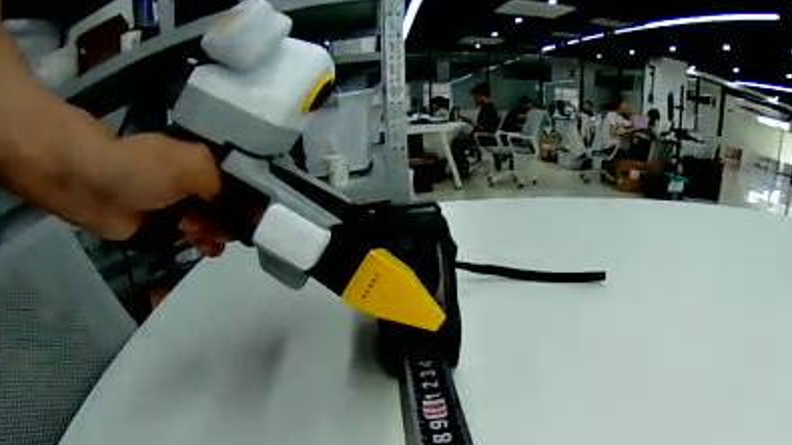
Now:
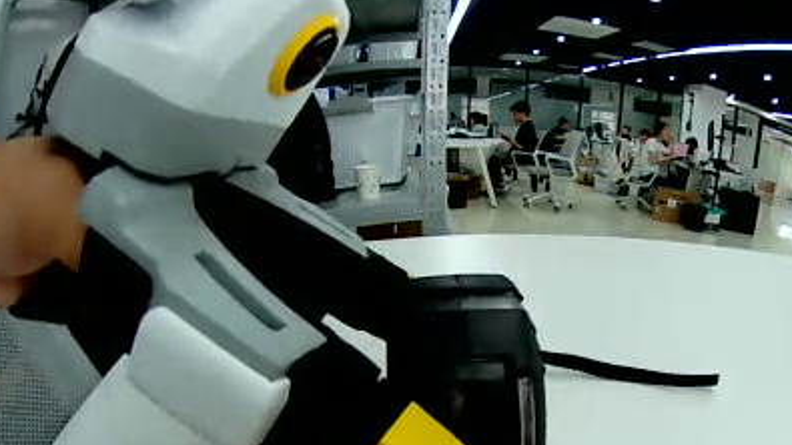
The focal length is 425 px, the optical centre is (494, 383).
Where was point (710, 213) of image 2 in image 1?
[673, 181]
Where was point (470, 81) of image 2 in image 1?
[430, 66]
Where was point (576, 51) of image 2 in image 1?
[534, 31]
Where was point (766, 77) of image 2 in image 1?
[725, 47]
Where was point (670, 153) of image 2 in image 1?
[631, 125]
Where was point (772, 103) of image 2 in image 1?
[734, 72]
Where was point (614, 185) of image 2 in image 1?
[577, 160]
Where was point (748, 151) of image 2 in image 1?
[712, 120]
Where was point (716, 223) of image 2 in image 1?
[680, 191]
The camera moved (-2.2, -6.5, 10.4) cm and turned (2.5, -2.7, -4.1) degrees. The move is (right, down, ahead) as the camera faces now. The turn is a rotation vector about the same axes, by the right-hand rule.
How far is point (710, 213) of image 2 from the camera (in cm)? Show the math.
Same point in image 1: (673, 181)
Lens distortion: too large to triangulate
Estimated depth: about 392.1 cm
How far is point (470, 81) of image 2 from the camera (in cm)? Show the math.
Same point in image 1: (430, 66)
Lens distortion: too large to triangulate
Estimated depth: about 491.9 cm
